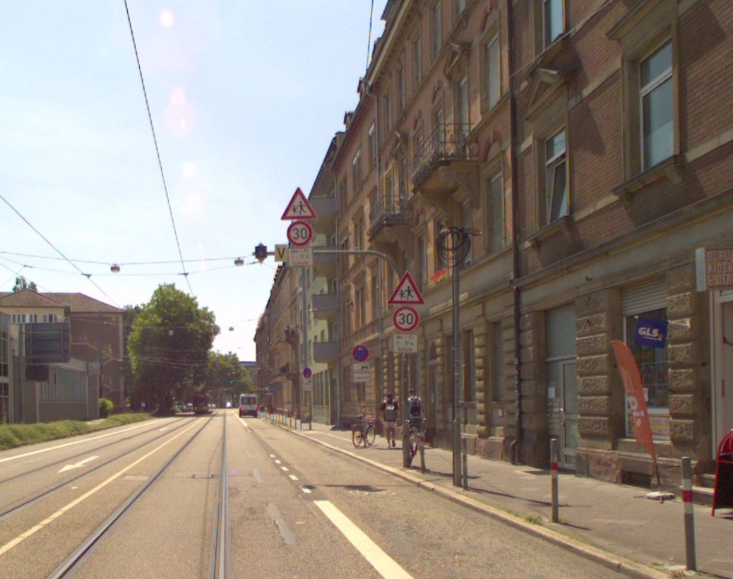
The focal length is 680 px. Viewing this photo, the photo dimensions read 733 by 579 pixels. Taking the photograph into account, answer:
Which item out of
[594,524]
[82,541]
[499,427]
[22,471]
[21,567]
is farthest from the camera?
[499,427]

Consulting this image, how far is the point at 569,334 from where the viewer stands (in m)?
14.8

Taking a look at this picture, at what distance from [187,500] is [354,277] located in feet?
81.0

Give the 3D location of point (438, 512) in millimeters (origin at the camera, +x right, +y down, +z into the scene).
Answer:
(982, 3186, 9963)

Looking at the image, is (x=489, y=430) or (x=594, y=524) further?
(x=489, y=430)

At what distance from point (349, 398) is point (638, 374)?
26.9 metres

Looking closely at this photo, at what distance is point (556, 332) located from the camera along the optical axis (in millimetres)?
15386

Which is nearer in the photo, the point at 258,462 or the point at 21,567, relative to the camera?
the point at 21,567

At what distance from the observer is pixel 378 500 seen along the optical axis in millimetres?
10888

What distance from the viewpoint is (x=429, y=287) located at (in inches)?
912

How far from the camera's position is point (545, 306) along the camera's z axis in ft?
50.5

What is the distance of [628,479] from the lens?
487 inches

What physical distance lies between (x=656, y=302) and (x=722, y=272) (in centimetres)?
281

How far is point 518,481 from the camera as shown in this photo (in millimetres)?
12944

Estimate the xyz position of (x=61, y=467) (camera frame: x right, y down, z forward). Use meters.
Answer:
(-7.65, 4.32, 15.64)

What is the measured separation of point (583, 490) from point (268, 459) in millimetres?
9187

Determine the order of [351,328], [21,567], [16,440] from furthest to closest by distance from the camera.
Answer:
1. [351,328]
2. [16,440]
3. [21,567]

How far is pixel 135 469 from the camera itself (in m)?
14.9

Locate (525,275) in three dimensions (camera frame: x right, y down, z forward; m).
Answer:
(3.28, -0.19, 16.42)

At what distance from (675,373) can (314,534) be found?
615cm

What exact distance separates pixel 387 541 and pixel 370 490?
4607mm

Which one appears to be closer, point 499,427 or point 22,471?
point 22,471

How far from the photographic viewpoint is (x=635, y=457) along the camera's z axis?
39.1ft
